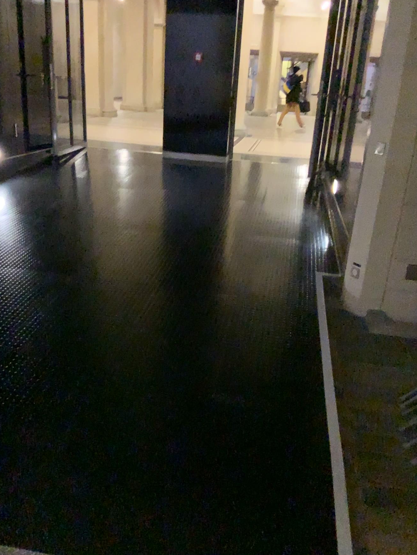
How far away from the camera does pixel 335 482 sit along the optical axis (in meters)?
2.04

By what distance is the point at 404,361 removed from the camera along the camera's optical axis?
123 inches

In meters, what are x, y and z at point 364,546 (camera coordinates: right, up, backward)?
(0.56, -0.97, -1.82)

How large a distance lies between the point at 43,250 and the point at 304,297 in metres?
2.17

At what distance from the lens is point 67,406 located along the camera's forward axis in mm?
2392

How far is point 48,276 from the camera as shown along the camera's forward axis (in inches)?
147

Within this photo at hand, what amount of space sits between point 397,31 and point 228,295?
6.65 ft

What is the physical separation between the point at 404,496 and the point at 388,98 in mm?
2460

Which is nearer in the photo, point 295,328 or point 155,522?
point 155,522

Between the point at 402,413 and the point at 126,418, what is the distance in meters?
1.39

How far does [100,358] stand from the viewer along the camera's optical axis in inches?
109

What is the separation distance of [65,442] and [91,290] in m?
1.50

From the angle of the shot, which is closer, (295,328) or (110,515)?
(110,515)

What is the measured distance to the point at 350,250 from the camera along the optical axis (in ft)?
12.2

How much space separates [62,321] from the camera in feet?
10.3

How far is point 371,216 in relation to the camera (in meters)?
3.48

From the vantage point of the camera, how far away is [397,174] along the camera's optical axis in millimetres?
3346

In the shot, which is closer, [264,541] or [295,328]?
[264,541]

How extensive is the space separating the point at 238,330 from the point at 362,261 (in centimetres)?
111

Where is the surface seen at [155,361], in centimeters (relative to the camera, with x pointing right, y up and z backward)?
(-29, -46, -278)

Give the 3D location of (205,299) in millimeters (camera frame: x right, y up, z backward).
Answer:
(-23, -155, -3502)
